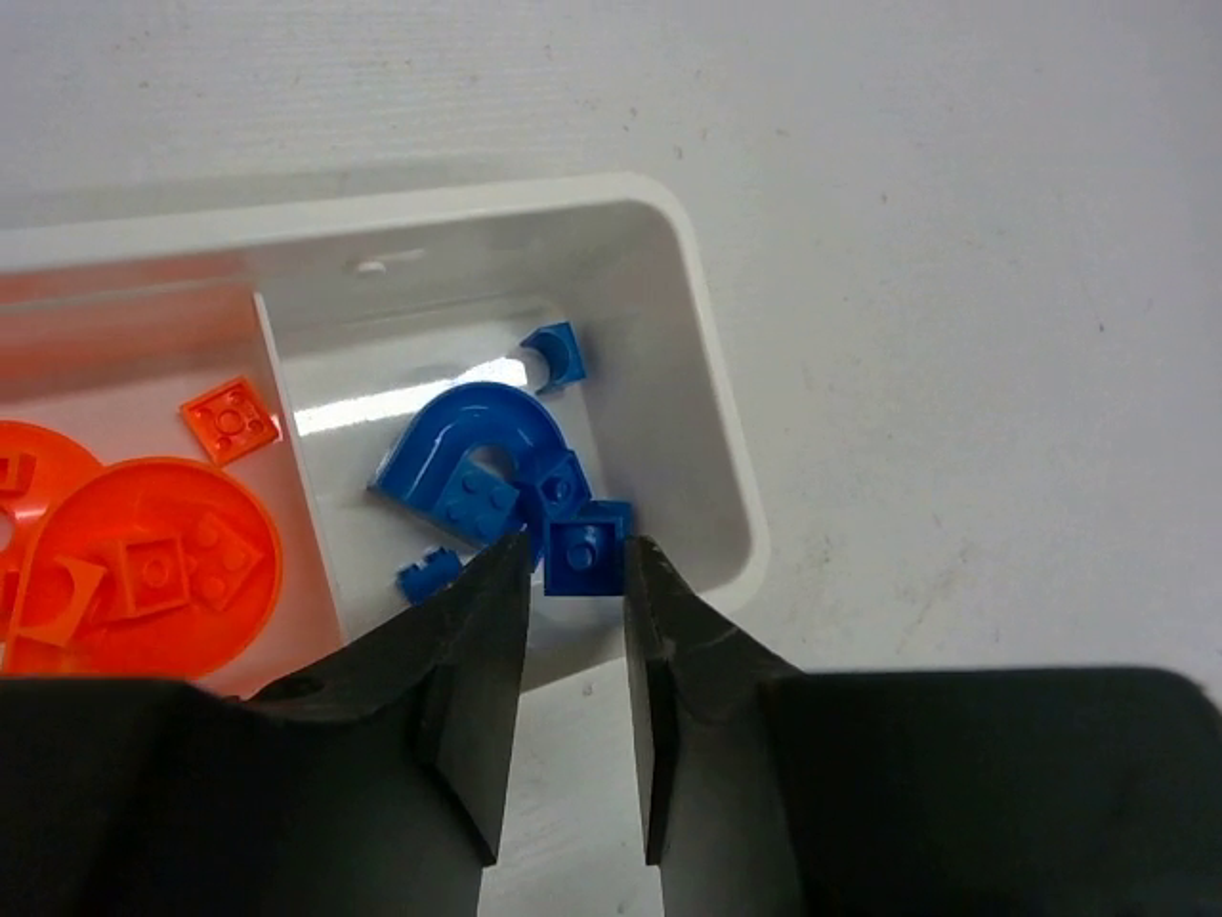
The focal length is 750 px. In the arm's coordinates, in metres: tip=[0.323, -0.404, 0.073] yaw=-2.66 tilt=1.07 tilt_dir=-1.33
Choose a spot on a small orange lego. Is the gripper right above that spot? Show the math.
Small orange lego: at (226, 419)
Going straight down, the gripper lands at: (542, 553)
Gap right in the image ≈ -0.070 m
Gap up in the image ≈ 0.032 m
Image right, in the arm's axes = (cos(yaw), sin(yaw)) = (cos(-2.66), sin(-2.66)) = (-0.886, -0.463)
Image up, in the arm's axes = (-sin(yaw), cos(yaw)) = (0.463, -0.886)
Move = gap right × image right + gap up × image up = -0.070 × (-0.886, -0.463) + 0.032 × (0.463, -0.886) = (0.077, 0.004) m
Goal = tip + move = (0.323, -0.404) + (0.077, 0.004) = (0.400, -0.400) m
Distance to move = √(0.077² + 0.004²) = 0.077 m
Lined up (within 0.02 m)? 0.077 ≥ 0.02, so no
